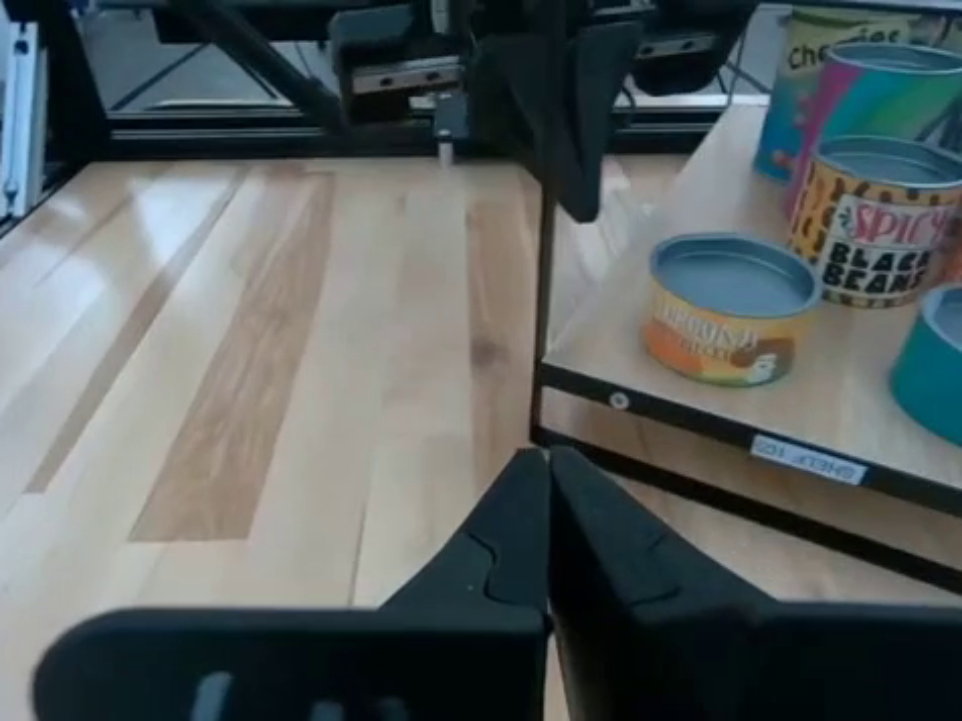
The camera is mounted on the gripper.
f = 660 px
| width across the can located at <736, 289> (inches) | 2 |
